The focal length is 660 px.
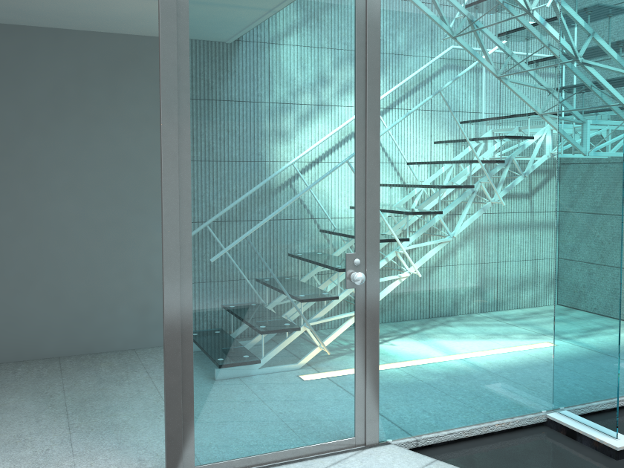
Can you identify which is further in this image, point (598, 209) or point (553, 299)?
point (553, 299)

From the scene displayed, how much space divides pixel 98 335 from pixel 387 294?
2.27 meters

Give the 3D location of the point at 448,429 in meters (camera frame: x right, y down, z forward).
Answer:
(0.60, 0.86, 2.89)

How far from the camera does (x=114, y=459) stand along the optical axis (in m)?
2.65

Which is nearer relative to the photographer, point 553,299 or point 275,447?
point 275,447

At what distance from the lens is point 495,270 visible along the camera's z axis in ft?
9.59

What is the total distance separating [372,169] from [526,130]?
81cm

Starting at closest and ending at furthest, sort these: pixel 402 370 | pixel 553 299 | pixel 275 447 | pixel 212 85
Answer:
pixel 212 85 < pixel 275 447 < pixel 402 370 < pixel 553 299

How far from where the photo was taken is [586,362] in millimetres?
2905

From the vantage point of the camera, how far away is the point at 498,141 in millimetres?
2879

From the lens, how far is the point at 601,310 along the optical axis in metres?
2.81

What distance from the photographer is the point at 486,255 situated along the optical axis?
2.90m

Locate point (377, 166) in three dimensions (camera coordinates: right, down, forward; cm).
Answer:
(27, -27, 265)

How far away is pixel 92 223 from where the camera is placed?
13.6ft

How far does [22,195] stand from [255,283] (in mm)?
2159

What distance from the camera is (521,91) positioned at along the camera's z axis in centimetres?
290

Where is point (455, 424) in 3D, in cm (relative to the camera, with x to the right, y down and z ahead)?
(63, 84, 291)

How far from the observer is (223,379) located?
248 cm

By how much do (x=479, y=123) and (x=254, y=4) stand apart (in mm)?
1094

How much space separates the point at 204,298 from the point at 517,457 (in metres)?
1.47

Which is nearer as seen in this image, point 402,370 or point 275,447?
point 275,447

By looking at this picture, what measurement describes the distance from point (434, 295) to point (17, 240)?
8.46ft

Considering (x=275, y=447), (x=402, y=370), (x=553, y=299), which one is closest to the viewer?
(x=275, y=447)
